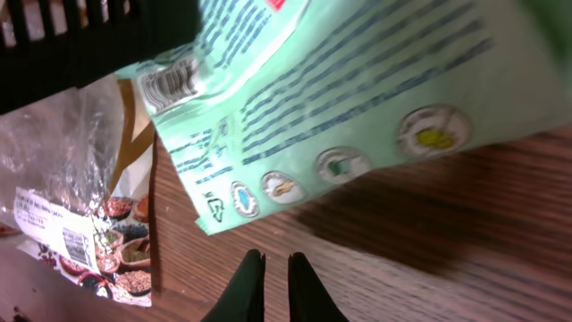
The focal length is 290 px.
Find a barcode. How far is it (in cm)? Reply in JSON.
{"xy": [167, 85], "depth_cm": 9.2}
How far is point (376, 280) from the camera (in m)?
0.10
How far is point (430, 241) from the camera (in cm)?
8.7
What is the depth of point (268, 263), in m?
0.12
